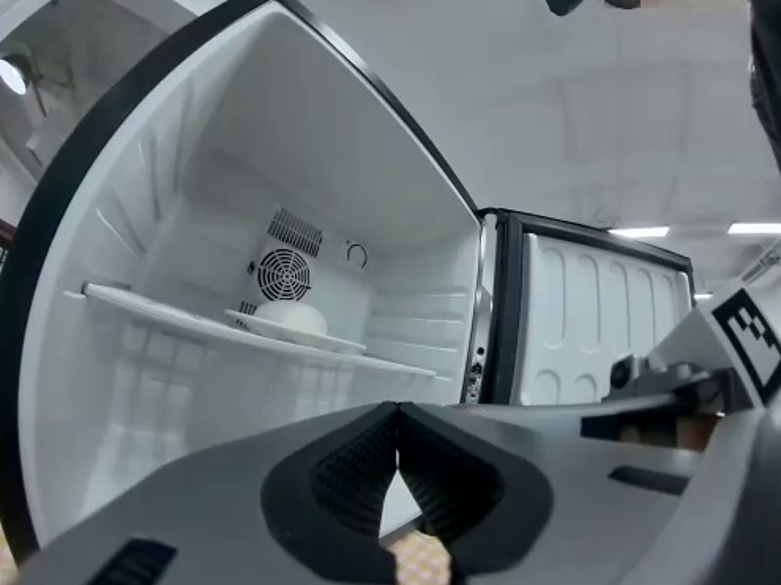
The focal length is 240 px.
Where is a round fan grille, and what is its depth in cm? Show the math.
Location: (284, 278)
Endpoints: (257, 275), (310, 275)
Apparent size = 310 - 257 = 53 px
Physical size ≈ 7.7 cm
Distance = focal length · physical size / apparent size = 240 · 7.7 / 53 = 34.9 cm
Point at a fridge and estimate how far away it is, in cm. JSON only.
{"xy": [250, 167], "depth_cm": 28.9}
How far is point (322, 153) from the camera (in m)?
0.259
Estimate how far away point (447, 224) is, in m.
0.359
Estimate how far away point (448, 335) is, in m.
0.325
